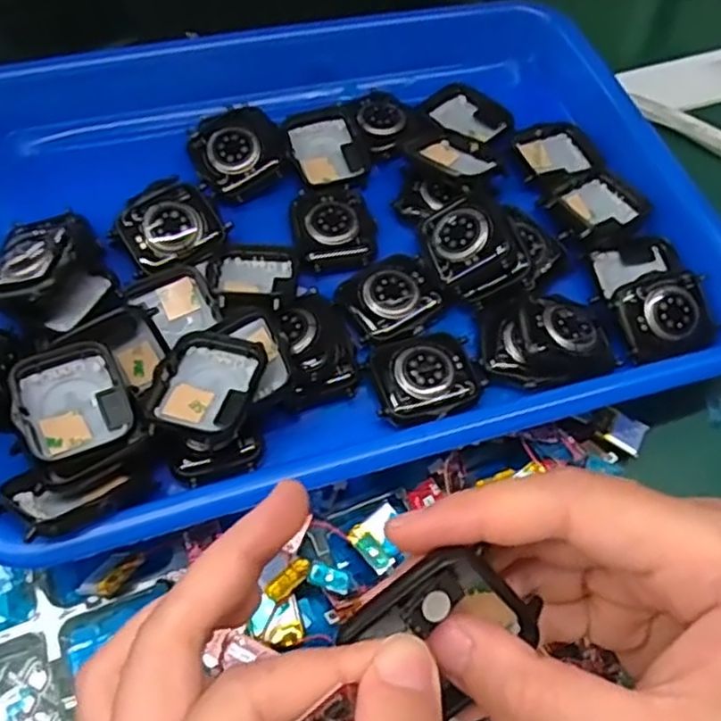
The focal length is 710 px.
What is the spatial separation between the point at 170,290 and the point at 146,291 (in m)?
0.010

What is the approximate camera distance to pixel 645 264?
331 millimetres

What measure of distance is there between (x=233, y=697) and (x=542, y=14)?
1.248 ft

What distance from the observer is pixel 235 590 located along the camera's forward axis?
17.2 cm

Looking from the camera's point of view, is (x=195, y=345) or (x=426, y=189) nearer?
(x=195, y=345)

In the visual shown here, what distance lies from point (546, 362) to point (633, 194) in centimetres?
10.6

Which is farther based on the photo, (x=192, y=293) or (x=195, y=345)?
(x=192, y=293)

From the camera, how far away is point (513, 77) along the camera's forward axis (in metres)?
0.410

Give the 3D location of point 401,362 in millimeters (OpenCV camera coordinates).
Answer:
(16, 1, 289)

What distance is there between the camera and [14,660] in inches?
9.83

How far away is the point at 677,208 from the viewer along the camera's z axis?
330 mm

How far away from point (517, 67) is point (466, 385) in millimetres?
217

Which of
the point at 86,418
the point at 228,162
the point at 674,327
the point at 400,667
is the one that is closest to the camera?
the point at 400,667

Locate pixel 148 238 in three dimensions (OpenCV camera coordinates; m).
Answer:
(-0.091, -0.052, 0.307)

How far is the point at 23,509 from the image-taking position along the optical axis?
0.787 feet

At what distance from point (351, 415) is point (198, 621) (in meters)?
0.128

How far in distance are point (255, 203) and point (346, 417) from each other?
117 millimetres

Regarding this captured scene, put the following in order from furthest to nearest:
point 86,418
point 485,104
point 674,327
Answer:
point 485,104, point 674,327, point 86,418

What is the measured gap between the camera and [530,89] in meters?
0.406

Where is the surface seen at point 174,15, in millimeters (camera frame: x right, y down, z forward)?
(-238, -442, 913)

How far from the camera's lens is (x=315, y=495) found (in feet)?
0.889

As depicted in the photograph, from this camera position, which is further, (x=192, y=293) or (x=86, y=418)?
(x=192, y=293)

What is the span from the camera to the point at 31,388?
0.257 meters
